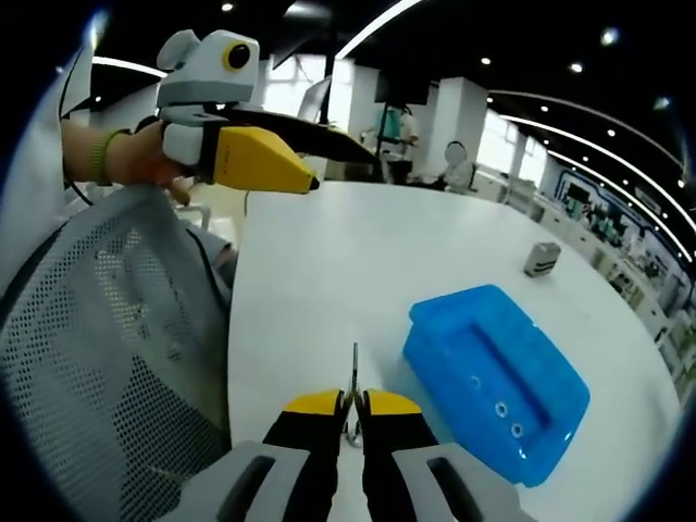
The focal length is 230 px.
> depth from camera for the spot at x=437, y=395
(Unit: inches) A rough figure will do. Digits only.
6
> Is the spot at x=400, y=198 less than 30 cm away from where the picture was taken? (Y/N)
N
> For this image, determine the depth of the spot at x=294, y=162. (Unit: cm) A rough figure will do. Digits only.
7
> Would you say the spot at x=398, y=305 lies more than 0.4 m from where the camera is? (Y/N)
N
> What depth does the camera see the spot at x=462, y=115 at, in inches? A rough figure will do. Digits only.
105
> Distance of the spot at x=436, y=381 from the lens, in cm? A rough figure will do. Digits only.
15
